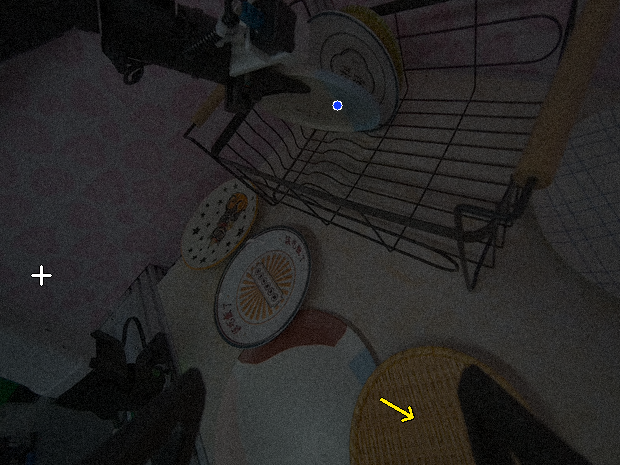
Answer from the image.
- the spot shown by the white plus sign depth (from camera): 59.1 centimeters
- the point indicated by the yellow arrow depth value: 25.9 centimeters
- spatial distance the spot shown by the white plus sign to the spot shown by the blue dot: 68.7 centimeters
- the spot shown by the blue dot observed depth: 36.4 centimeters
